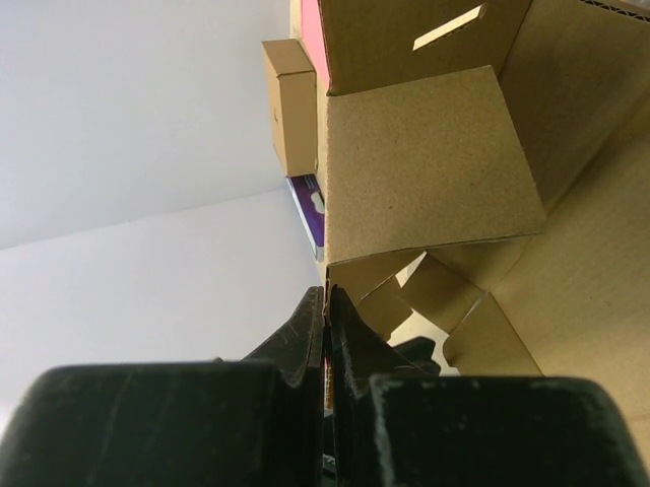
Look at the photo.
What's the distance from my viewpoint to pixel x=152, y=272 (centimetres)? It's 89.9 centimetres away.
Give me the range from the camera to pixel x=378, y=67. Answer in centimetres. I'd say 13.7 centimetres.
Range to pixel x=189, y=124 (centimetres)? That's 72.3 centimetres.
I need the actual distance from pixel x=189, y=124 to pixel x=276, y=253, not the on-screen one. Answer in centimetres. My estimate is 35.2 centimetres.
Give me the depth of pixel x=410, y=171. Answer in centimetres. 11.7 centimetres or so.
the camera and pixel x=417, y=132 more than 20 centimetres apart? No.
